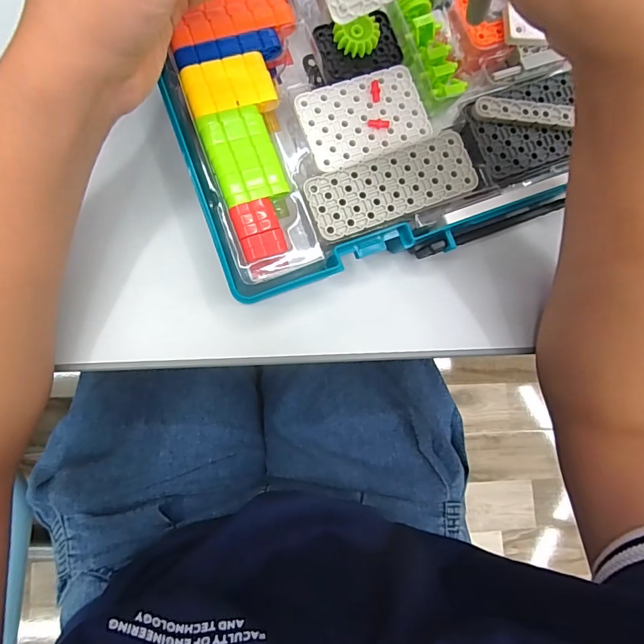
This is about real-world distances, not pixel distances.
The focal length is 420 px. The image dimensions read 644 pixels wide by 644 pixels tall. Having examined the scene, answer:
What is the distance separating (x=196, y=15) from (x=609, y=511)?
0.358 meters

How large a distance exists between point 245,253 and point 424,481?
0.281m

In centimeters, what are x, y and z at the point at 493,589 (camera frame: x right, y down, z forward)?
(9.3, 14.7, 24.5)

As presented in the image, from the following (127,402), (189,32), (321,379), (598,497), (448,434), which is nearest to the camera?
(189,32)

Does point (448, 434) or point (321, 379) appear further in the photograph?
point (448, 434)

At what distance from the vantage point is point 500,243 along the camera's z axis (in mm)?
297

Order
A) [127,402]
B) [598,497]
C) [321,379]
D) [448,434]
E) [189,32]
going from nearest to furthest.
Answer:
[189,32], [598,497], [127,402], [321,379], [448,434]

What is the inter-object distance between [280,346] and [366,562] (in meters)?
0.167

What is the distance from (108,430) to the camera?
1.199 ft

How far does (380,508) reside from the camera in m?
0.390

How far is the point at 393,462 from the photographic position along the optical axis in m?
0.396

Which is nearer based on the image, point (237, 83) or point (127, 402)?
point (237, 83)

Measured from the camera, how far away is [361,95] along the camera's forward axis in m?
0.248

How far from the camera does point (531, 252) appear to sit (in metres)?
0.296

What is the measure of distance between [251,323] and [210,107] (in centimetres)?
12.9

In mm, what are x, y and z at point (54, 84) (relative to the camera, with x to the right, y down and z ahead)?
(-107, -95, 154)

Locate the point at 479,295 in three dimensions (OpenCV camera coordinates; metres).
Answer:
(0.105, -0.019, 0.292)

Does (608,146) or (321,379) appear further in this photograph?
(321,379)

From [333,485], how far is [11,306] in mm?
295

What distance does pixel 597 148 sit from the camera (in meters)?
0.196

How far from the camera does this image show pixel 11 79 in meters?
0.152

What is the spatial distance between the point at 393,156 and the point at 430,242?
2.20 inches

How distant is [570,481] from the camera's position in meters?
0.282
